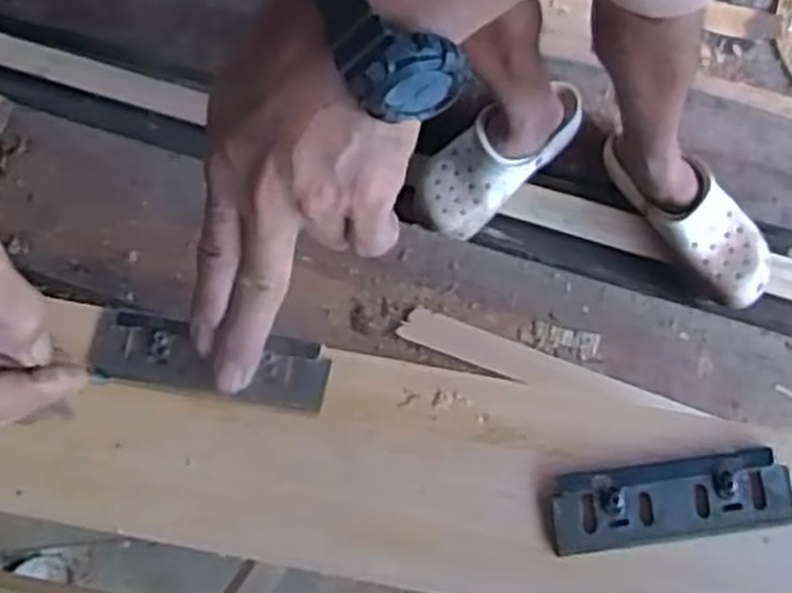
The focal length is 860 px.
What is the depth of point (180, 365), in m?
0.399
